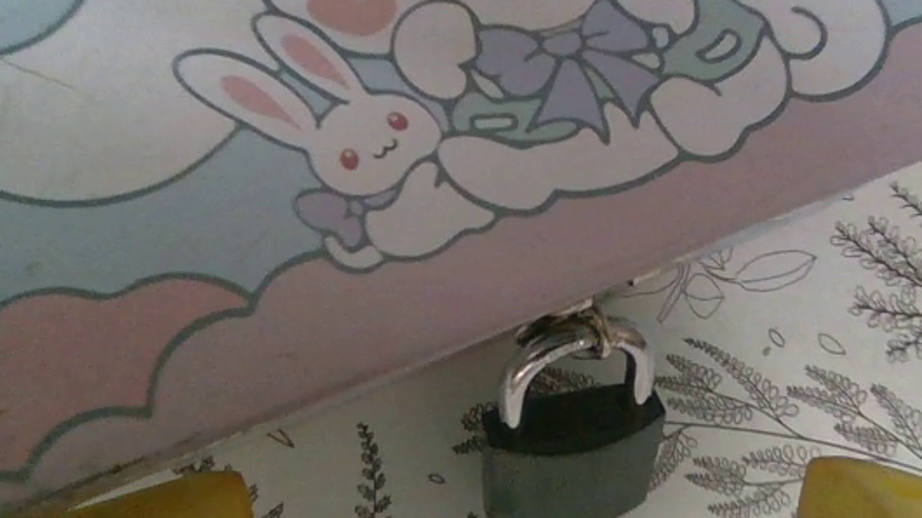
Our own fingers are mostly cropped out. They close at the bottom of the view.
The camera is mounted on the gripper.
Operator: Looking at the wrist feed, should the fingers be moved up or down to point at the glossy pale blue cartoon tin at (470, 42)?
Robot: up
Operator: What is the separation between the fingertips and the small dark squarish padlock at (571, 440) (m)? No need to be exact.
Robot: 0.02
